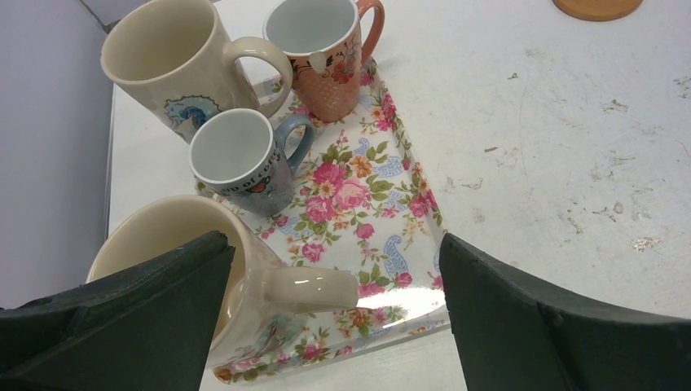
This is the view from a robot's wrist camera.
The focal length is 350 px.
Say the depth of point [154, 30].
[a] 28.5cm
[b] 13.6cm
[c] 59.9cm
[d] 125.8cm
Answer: [a]
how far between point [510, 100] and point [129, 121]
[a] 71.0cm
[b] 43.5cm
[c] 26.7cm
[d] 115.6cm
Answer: [b]
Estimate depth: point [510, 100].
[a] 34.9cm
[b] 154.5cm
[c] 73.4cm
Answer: [a]
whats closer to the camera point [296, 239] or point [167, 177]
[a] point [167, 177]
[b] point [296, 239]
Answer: [b]
